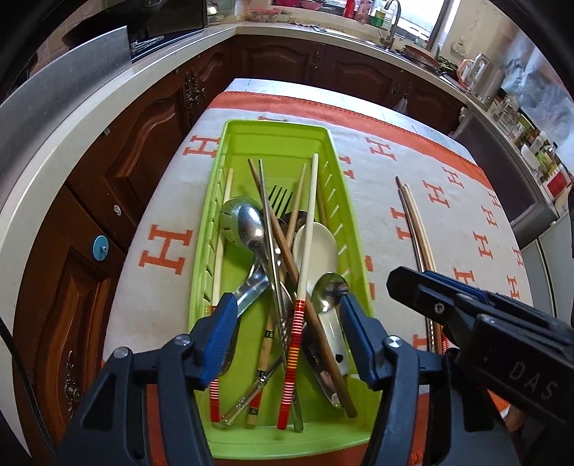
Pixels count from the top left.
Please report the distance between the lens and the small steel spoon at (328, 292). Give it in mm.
around 153 millimeters

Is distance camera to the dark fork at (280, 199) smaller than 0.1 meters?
no

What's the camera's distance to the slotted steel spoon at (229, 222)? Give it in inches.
around 7.2 inches

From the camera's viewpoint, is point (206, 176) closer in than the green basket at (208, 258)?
no

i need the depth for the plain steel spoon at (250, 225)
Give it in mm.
around 176 millimeters

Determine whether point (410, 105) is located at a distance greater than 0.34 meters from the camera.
yes

